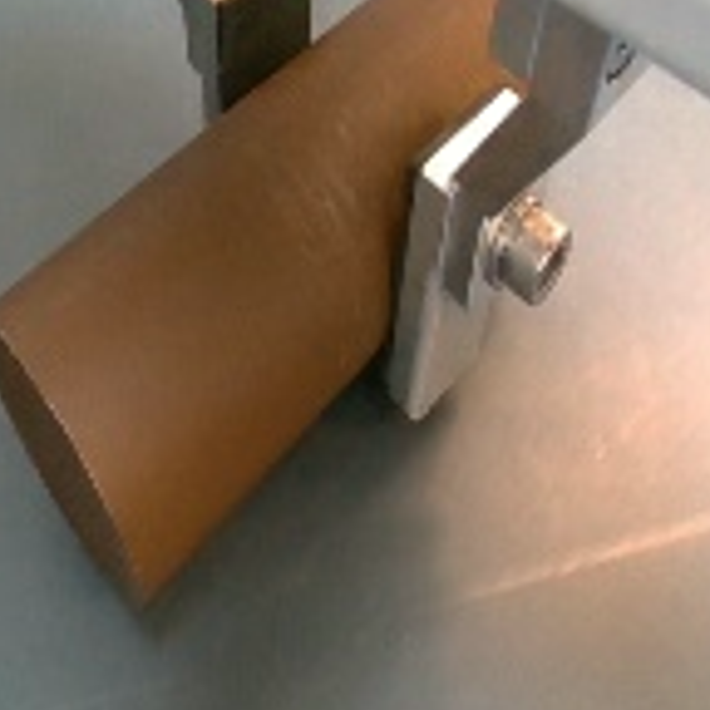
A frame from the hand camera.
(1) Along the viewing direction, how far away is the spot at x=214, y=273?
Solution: 11.9 cm
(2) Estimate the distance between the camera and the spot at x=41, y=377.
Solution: 10.6 cm
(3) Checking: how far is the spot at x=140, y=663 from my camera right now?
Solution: 12.0 cm
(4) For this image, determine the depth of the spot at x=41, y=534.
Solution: 13.0 cm
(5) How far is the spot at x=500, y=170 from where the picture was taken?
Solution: 12.1 cm
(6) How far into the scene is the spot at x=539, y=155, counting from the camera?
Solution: 12.1 cm
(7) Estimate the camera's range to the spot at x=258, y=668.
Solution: 12.2 cm
